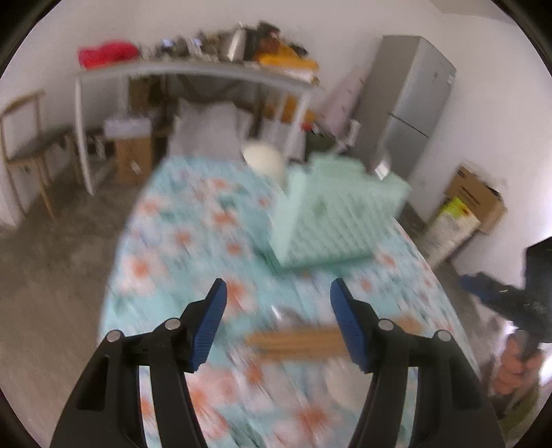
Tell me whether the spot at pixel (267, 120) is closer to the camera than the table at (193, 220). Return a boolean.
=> false
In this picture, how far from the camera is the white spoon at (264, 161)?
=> Around 22.7 centimeters.
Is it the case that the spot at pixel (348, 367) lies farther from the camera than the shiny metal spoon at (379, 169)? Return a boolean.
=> false
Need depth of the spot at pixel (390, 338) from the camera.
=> About 6.2 centimeters.
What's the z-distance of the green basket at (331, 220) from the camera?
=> The depth is 24.7 centimeters.
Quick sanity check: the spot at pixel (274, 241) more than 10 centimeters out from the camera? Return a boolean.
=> true
